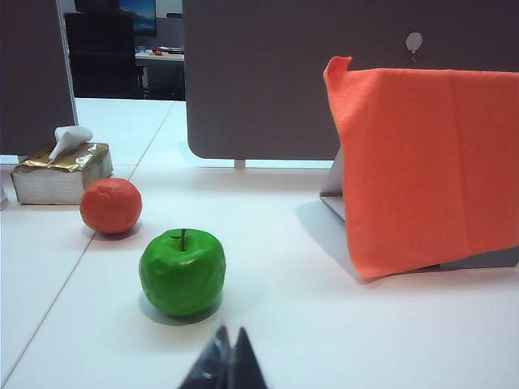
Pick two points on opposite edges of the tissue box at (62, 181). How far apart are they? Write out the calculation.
True size ≈ 7.3 cm
Endpoints: (60, 155), (65, 203)
Size in the image = sqrt((65 - 60)^2 + (203 - 155)^2) = 48 px
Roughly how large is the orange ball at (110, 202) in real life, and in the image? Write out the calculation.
True size ≈ 6.7 cm
Endpoints: (110, 178), (110, 232)
Size in the image = 232 - 178 = 54 px
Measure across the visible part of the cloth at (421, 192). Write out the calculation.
True size ≈ 22.6 cm
Endpoints: (421, 70), (421, 267)
Size in the image = 267 - 70 = 197 px
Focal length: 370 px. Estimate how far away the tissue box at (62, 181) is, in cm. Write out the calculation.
Distance from the camera = focal length * true size / size in the image = 370 * 7.3 / 48 = 56.3 cm
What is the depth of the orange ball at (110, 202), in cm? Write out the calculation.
Distance from the camera = focal length * true size / size in the image = 370 * 6.7 / 54 = 45.9 cm
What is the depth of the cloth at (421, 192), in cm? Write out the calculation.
Distance from the camera = focal length * true size / size in the image = 370 * 22.6 / 197 = 42.4 cm
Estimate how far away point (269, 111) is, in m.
0.694
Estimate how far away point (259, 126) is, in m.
0.704
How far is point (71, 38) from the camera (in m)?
2.657
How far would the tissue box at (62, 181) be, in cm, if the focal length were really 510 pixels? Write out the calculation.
Distance from the camera = focal length * true size / size in the image = 510 * 7.3 / 48 = 77.6 cm
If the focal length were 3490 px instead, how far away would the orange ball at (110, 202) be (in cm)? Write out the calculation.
Distance from the camera = focal length * true size / size in the image = 3490 * 6.7 / 54 = 433.0 cm
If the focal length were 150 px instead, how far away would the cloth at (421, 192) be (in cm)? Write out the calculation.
Distance from the camera = focal length * true size / size in the image = 150 * 22.6 / 197 = 17.2 cm
